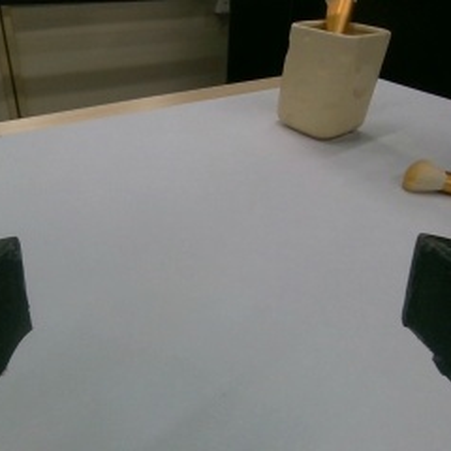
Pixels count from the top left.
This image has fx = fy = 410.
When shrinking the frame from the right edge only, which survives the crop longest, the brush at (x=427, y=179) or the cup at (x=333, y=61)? the cup
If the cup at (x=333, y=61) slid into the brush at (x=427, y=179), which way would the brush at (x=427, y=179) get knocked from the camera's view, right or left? right
